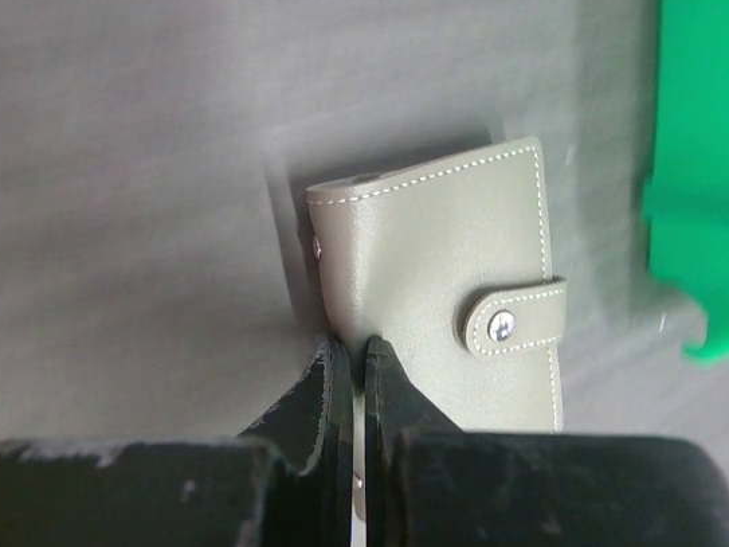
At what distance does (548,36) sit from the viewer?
16.9 centimetres

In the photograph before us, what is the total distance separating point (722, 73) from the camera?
16.4 cm

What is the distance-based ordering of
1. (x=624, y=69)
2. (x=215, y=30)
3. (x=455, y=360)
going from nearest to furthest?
(x=215, y=30) < (x=455, y=360) < (x=624, y=69)

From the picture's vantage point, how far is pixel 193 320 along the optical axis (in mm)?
140

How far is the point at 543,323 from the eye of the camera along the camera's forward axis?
0.162 meters

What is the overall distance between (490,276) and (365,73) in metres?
0.067

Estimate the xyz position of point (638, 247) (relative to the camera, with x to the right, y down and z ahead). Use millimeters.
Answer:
(107, -10, 204)

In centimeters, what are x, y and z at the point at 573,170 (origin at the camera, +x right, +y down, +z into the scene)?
(7.3, -3.6, 18.4)

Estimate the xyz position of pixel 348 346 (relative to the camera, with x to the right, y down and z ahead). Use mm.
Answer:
(-4, 20, 142)

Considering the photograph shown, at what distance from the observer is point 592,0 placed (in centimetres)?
17.4

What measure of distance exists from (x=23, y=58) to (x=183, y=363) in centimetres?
7.9

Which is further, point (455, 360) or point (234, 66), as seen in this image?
point (455, 360)

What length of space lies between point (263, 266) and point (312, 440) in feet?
0.247

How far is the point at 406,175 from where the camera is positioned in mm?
136

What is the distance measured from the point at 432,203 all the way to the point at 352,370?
5.2 cm

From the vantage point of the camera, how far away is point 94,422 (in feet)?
0.438

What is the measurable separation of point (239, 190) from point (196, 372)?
5.0cm

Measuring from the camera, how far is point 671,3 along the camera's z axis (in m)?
0.177

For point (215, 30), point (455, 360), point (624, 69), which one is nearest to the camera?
point (215, 30)

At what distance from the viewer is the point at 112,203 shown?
4.98 inches

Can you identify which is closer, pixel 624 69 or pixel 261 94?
pixel 261 94

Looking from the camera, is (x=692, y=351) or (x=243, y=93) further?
(x=692, y=351)

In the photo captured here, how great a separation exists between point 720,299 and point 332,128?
141 mm
